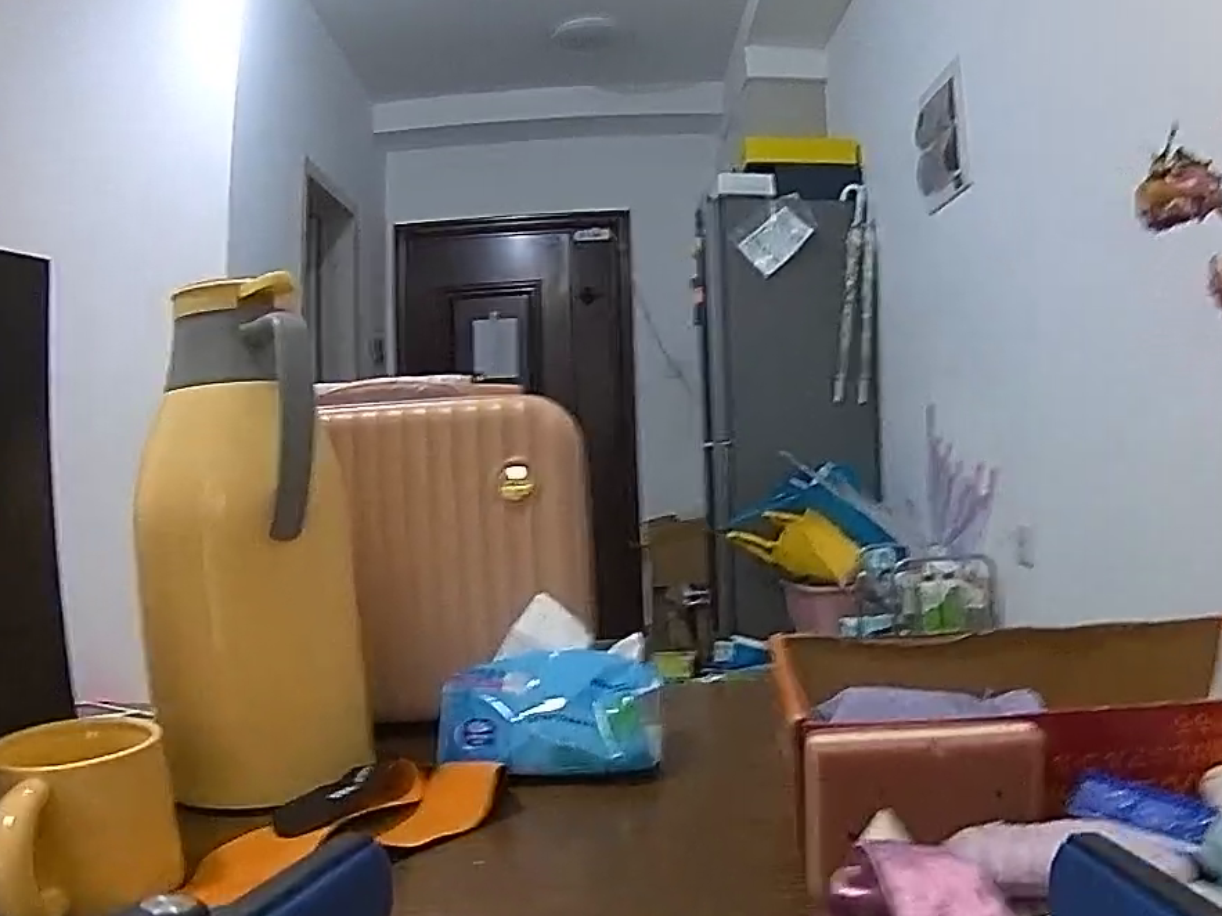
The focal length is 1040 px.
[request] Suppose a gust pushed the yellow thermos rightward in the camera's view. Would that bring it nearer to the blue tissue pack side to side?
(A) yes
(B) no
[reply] A
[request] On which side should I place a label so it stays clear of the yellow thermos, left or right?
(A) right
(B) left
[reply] A
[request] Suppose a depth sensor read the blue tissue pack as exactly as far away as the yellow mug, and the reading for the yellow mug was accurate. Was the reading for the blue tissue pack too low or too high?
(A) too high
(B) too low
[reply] B
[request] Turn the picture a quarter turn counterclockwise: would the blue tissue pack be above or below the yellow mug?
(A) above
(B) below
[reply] A
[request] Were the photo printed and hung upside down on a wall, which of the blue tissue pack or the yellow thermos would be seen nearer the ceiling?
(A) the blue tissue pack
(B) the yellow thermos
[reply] A
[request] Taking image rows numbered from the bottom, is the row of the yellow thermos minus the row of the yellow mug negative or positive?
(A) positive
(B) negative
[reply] A
